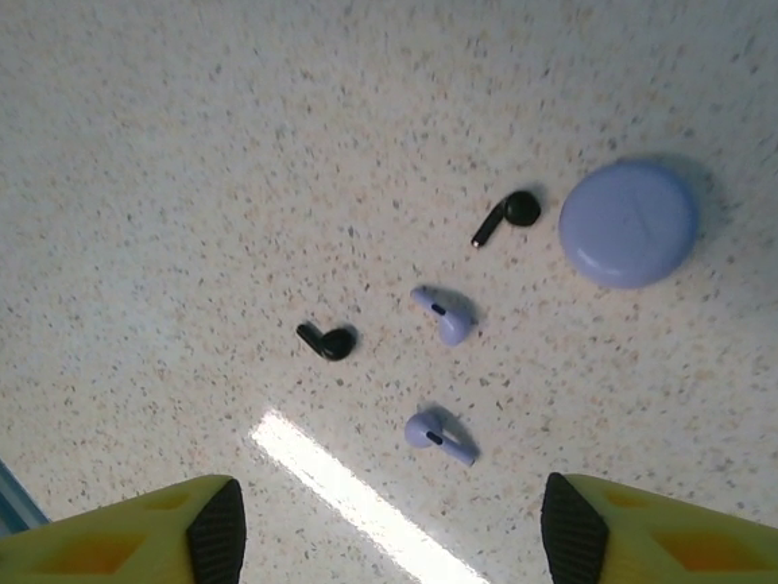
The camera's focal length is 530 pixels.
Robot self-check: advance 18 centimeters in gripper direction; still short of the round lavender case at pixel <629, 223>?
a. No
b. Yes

a

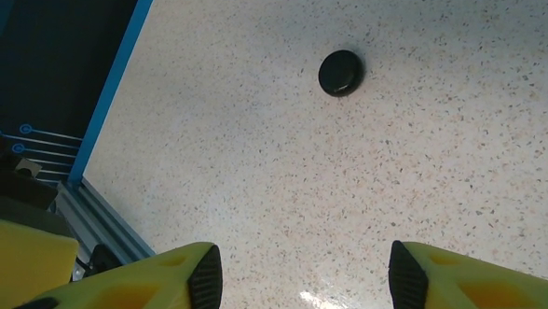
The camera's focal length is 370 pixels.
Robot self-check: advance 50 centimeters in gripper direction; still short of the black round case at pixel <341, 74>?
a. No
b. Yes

a

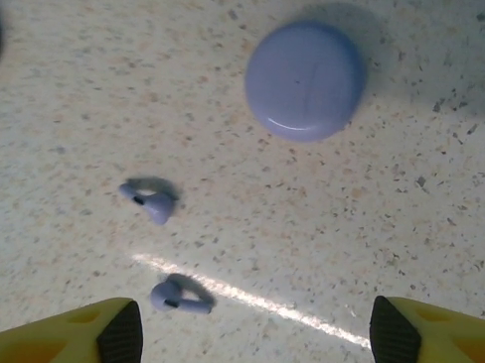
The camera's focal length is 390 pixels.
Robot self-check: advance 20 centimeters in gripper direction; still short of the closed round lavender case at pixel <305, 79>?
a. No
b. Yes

a

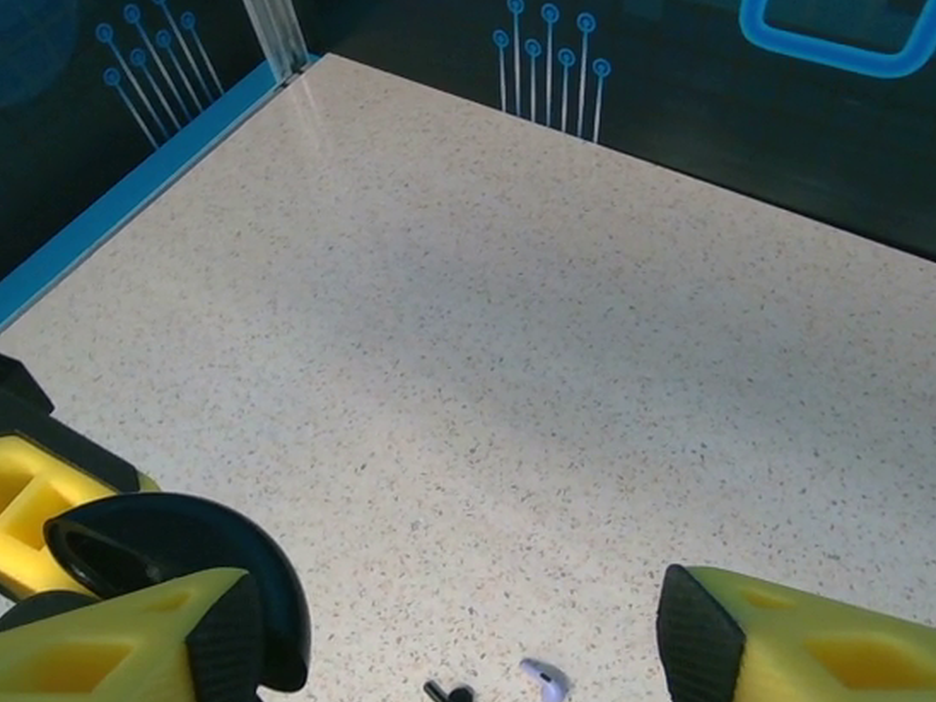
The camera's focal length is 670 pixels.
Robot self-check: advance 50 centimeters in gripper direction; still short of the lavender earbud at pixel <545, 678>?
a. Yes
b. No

b

